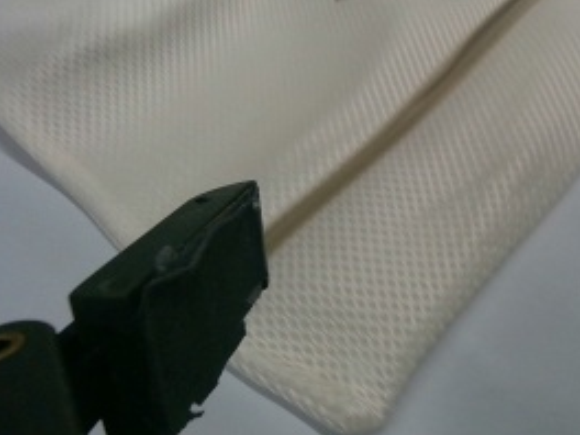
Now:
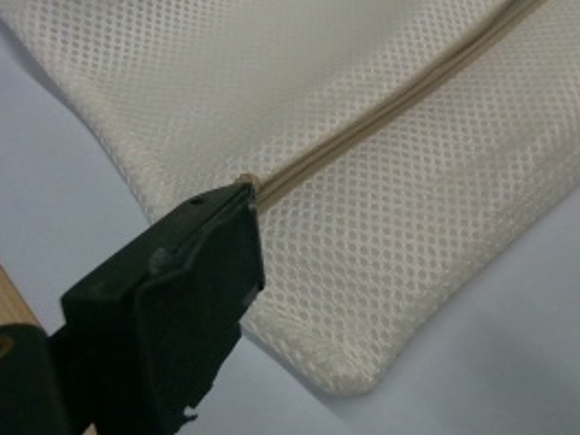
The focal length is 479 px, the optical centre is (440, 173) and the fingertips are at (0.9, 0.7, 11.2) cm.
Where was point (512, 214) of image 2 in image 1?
[495, 241]
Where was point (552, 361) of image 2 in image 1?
[549, 377]
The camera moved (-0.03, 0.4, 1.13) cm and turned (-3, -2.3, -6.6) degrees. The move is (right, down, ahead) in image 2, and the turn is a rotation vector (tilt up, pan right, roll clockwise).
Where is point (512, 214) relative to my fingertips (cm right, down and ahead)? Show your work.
Match in image 1: (495, 241)
Lens distortion: small
Corrected for the turn = (495, 241) rotated by (3, 2.3, 6.6) degrees = (507, 223)
Shift in y = 223 − 214 = 9 px, too small to triangulate
Estimated depth ≈ 16.7 cm
Right of the camera = (x − centre x) × depth ÷ focal length = (512 − 440) × 16.7 ÷ 479 = 2.5 cm
Down from the camera = (y − centre y) × depth ÷ focal length = (214 − 173) × 16.7 ÷ 479 = 1.4 cm
Offset = (right, down, depth) − fingertips = (2.5, 1.4, 16.7) − (0.9, 0.7, 11.2) = (1.6, 0.7, 5.5) cm
Between the fingers? no
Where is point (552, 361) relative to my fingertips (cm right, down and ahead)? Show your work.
Match in image 1: (549, 377)
Lens distortion: small
Corrected for the turn = (549, 377) rotated by (3, 2.3, 6.6) degrees = (544, 362)
Shift in x = 544 − 552 = -8 px, too small to triangulate
Estimated depth ≈ 14.4 cm
Right of the camera = (x − centre x) × depth ÷ focal length = (552 − 440) × 14.4 ÷ 479 = 3.4 cm
Down from the camera = (y − centre y) × depth ÷ focal length = (361 − 173) × 14.4 ÷ 479 = 5.7 cm
Offset = (right, down, depth) − fingertips = (3.4, 5.7, 14.4) − (0.9, 0.7, 11.2) = (2.5, 5.0, 3.2) cm
Between the fingers? no
